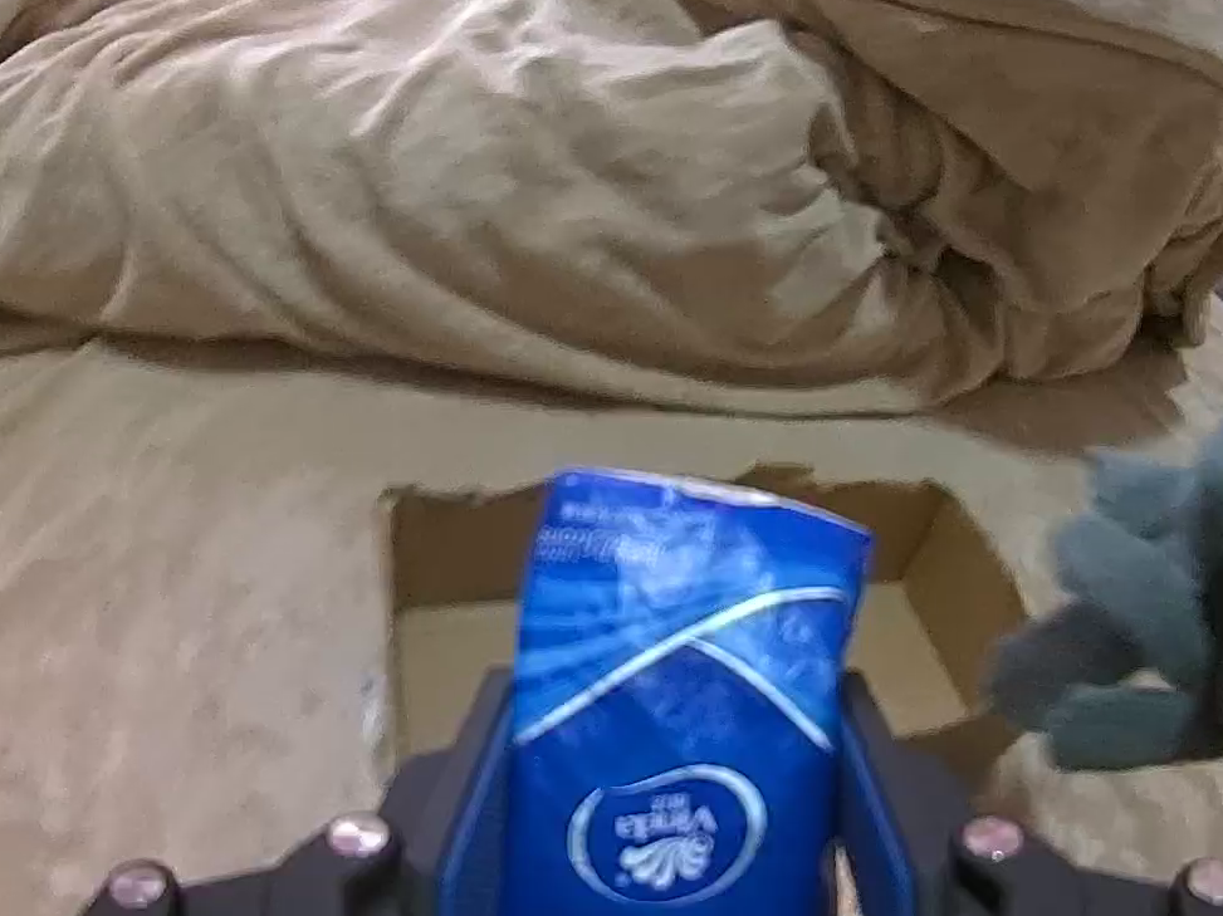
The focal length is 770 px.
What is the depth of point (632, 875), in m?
0.093
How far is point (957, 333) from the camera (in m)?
0.539
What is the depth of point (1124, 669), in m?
0.172
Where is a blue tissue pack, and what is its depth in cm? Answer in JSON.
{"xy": [685, 617], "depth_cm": 10.7}
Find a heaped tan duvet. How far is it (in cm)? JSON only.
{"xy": [707, 157], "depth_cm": 39.9}
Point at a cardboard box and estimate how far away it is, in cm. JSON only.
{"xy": [943, 593], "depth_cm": 35.4}
